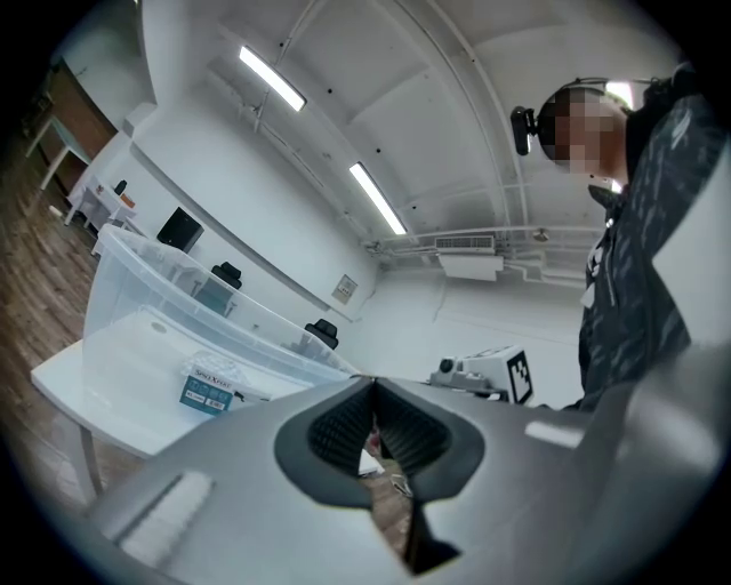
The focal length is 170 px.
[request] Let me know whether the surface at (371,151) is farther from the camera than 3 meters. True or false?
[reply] False.
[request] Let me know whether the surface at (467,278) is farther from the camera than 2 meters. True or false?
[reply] True.
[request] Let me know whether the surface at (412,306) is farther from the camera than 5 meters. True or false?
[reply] False.
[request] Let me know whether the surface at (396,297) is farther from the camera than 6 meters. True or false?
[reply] False.
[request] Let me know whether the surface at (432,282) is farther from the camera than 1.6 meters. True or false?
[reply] True.
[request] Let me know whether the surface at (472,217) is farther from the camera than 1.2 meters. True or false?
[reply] True.
